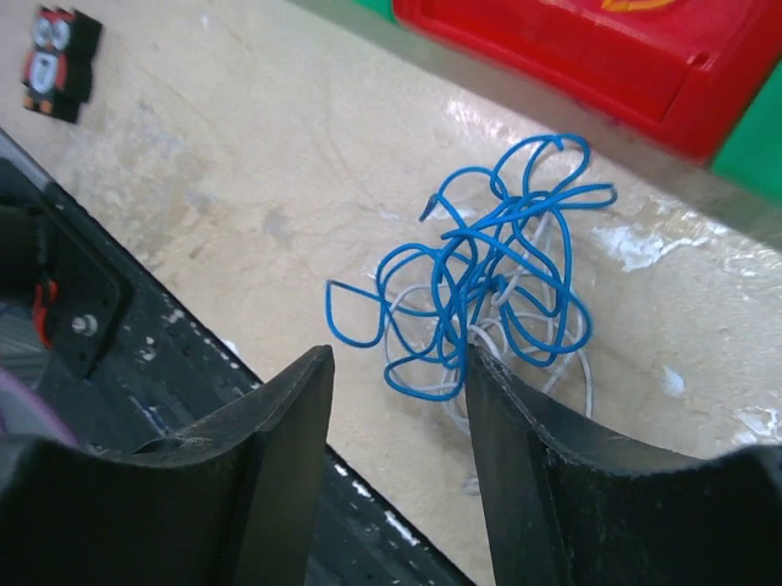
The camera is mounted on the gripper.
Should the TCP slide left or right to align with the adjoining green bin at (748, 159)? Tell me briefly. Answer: The adjoining green bin at (748, 159)? right.
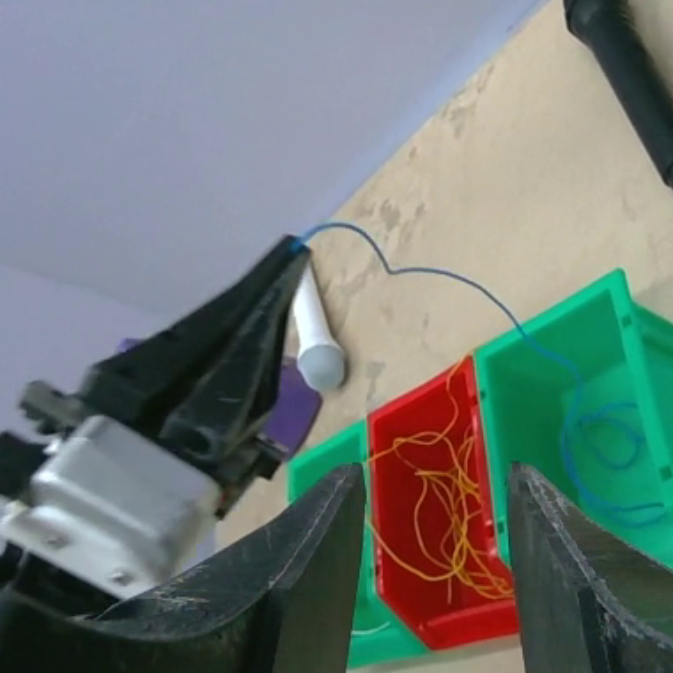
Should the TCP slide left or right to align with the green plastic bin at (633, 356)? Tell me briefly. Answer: The green plastic bin at (633, 356)? right.
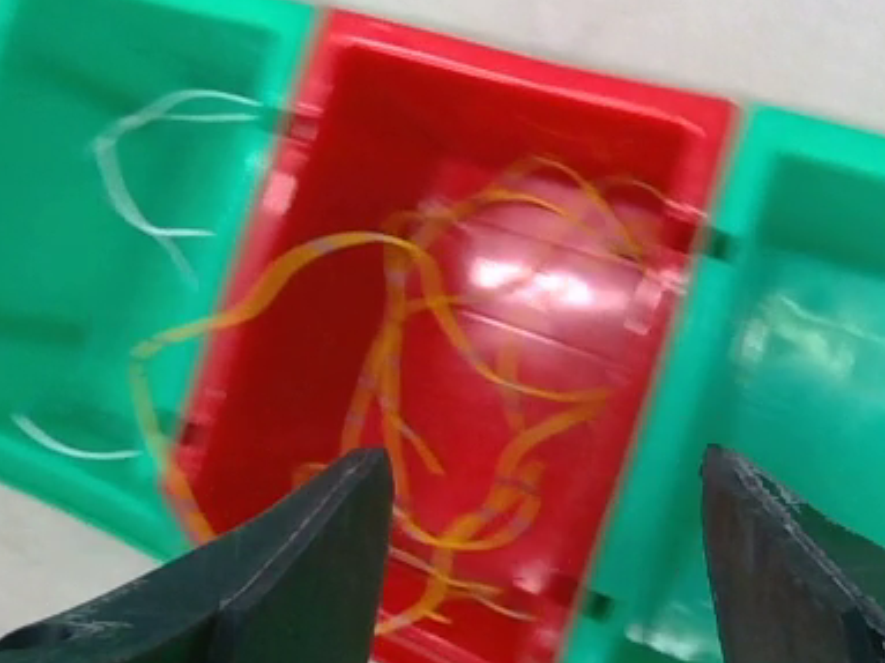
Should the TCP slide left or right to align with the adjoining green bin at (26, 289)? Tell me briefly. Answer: The adjoining green bin at (26, 289)? left.
